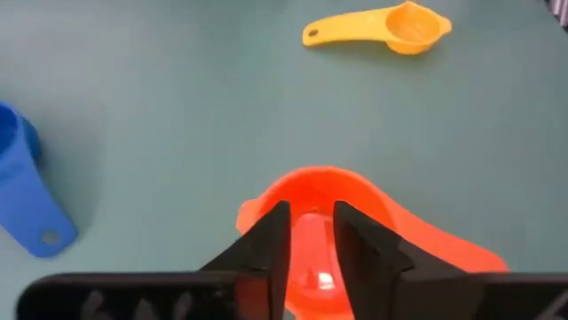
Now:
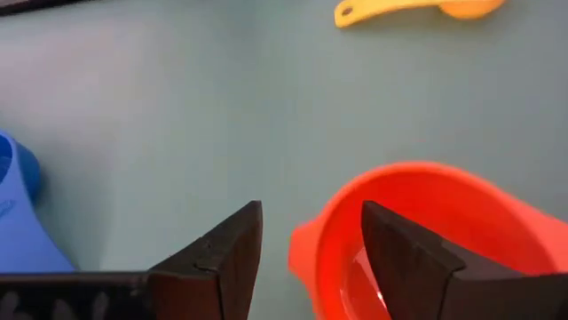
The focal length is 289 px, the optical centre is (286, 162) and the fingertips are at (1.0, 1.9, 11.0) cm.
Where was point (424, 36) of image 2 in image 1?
[371, 65]
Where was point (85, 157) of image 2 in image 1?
[80, 132]
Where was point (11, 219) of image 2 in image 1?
[13, 181]
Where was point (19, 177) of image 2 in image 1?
[26, 145]
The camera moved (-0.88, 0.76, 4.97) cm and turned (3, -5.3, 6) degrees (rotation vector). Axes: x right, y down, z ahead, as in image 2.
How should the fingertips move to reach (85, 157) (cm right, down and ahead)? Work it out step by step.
In image 1: (80, 132)
Lens distortion: small
Without the rotation = (80, 132) rotated by (-3, 5.3, -6) degrees = (117, 168)
Shift in x = 117 - 85 = 32 px
Pixels from centre = 117 - 286 = -169 px
Depth = (focal length * move right - pixels from centre * move ahead) / shift = (289 * (-0.88) - (-169) * 4.97) / 32 = (-254.32 - (-839.93)) / 32 = 585.61 / 32 = 18.3 cm
Right of the camera ~ -12.9 cm
Down from the camera ~ -0.3 cm
From the fingertips = (right, down, depth) - fingertips = (-12.9, -0.3, 18.3) - (1.0, 1.9, 11.0) = (-13.9, -2.2, 7.3) cm
Would the fingertips close on that exact spot? no
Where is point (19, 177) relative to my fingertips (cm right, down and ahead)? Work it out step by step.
In image 1: (26, 145)
Lens distortion: small
Without the rotation = (26, 145) rotated by (-3, 5.3, -6) degrees = (71, 185)
Shift in x = 71 - 19 = 52 px
Pixels from centre = 71 - 286 = -215 px
Depth = (focal length * move right - pixels from centre * move ahead) / shift = (289 * (-0.88) - (-215) * 4.97) / 52 = (-254.32 - (-1068.55)) / 52 = 814.23 / 52 = 15.7 cm
Right of the camera ~ -14.8 cm
Down from the camera ~ 0.8 cm
From the fingertips = (right, down, depth) - fingertips = (-14.8, 0.8, 15.7) - (1.0, 1.9, 11.0) = (-15.8, -1.1, 4.7) cm
Would the fingertips close on that exact spot? no
